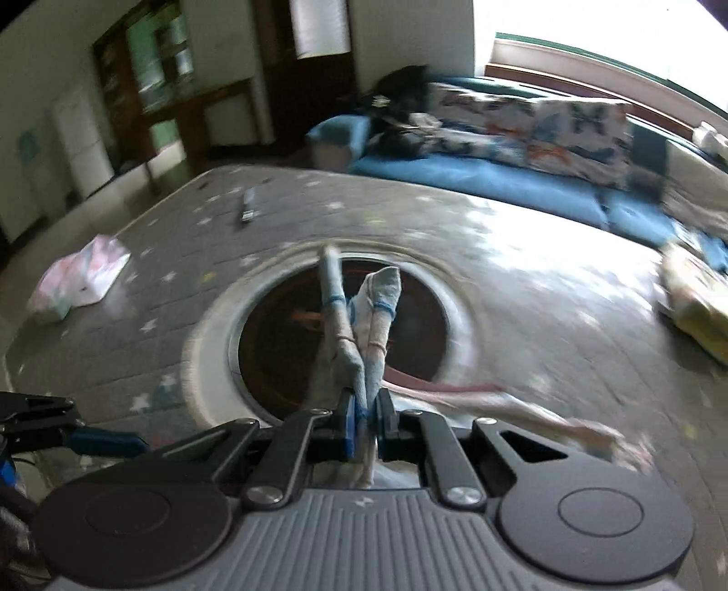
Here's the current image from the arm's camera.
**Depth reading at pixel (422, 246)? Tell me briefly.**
It's roughly 44.4 cm from the lens.

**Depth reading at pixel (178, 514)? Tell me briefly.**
It's roughly 4.6 cm from the lens.

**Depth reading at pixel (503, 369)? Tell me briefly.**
It's roughly 30.2 cm from the lens.

